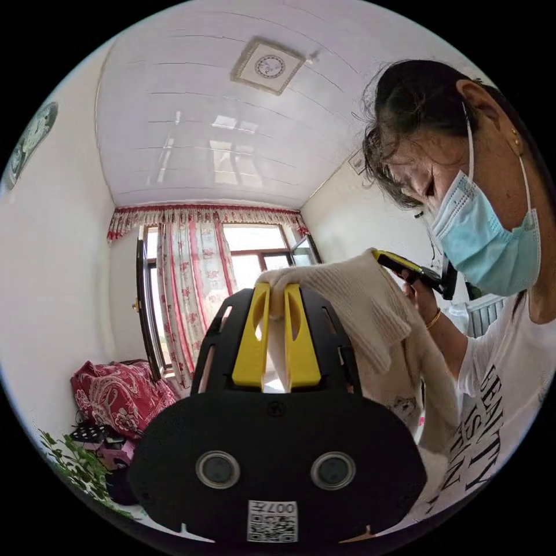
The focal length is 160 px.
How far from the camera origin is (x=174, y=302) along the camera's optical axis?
1728 millimetres

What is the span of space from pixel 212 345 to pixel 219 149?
7.574 ft

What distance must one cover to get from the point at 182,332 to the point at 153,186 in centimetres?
199.9

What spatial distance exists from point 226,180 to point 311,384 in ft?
8.671

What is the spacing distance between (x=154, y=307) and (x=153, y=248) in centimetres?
84.7

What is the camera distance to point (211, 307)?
1.974m

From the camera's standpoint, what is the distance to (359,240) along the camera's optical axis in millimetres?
2330

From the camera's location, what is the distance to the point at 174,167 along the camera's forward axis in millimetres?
1482

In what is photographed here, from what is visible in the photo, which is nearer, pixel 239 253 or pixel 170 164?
pixel 170 164

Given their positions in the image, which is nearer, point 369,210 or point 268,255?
point 369,210

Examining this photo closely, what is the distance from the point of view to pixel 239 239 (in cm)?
265.9

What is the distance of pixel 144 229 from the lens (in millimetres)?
1787

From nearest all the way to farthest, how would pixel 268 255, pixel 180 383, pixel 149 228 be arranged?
pixel 180 383 → pixel 149 228 → pixel 268 255

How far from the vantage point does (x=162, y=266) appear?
177.2cm

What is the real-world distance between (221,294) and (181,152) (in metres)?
1.903

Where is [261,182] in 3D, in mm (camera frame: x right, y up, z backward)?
(-299, 1585, -2296)

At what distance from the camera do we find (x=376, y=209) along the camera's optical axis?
200.8cm

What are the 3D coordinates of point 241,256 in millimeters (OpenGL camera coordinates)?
(-636, 417, -2624)

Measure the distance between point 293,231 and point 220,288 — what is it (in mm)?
1824

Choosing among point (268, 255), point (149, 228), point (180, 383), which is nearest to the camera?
point (180, 383)

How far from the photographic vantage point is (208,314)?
1.925m

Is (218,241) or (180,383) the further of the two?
(218,241)

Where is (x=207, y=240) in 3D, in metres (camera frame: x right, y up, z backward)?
(-1.081, 0.611, -2.217)
